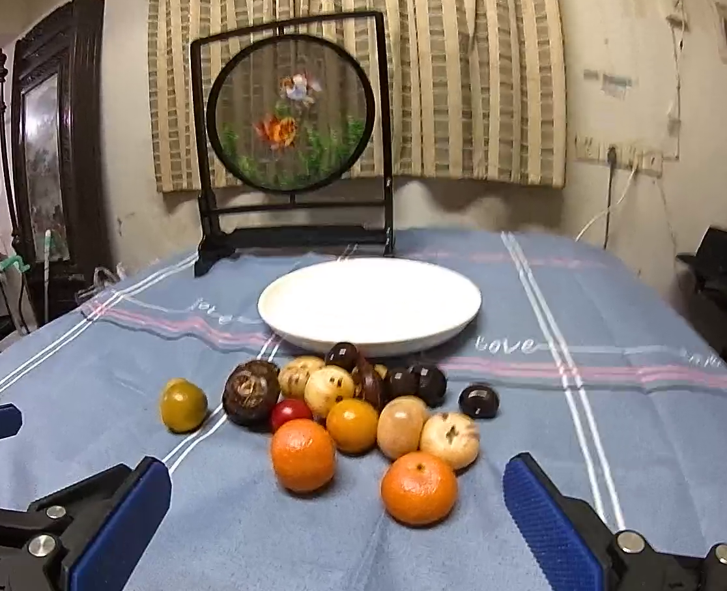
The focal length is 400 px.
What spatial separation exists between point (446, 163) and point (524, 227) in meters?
0.340

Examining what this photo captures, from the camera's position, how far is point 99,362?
15.07 inches

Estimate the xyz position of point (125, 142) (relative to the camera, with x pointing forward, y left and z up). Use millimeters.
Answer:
(1423, 1008, 699)

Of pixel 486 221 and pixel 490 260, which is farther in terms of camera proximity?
pixel 486 221

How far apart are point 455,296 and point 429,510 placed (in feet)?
1.070

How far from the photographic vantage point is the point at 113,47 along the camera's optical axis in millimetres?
1264

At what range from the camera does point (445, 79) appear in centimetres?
106.2

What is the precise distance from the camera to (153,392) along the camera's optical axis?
0.333 meters

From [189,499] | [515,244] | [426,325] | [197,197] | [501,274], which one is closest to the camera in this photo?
[189,499]

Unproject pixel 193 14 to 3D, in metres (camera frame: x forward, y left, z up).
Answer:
(1.122, 0.597, 1.075)

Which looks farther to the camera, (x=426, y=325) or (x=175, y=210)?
(x=175, y=210)

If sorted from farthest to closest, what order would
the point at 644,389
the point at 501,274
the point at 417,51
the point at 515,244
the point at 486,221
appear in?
the point at 486,221
the point at 417,51
the point at 515,244
the point at 501,274
the point at 644,389

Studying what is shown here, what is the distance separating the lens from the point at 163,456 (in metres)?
0.251

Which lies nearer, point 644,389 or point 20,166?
point 644,389

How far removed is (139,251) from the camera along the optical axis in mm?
1586

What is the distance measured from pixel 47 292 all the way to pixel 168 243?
26.35 inches

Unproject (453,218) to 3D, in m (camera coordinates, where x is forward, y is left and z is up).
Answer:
(1.300, -0.299, 0.260)

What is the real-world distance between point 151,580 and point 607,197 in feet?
4.757

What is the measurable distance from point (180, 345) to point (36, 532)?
36.9cm

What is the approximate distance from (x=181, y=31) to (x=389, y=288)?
1381 millimetres

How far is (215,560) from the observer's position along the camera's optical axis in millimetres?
174

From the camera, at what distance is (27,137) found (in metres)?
1.295

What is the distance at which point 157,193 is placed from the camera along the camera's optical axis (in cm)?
148.0
